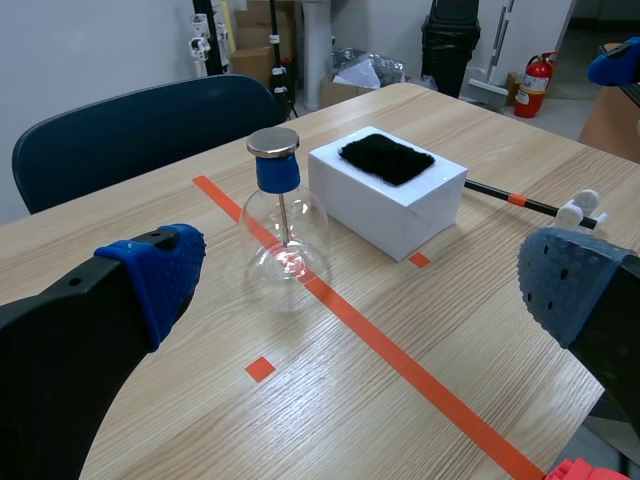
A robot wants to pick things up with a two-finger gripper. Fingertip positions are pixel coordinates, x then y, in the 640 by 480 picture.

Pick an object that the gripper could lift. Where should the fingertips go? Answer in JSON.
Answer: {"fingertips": [[251, 191], [310, 154]]}

